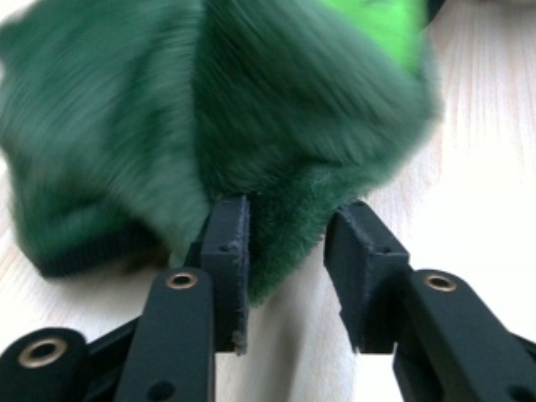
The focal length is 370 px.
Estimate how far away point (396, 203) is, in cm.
15.2
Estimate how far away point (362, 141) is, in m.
0.088
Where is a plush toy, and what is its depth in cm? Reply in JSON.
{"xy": [176, 104], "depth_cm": 9.4}
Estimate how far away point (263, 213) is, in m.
0.098
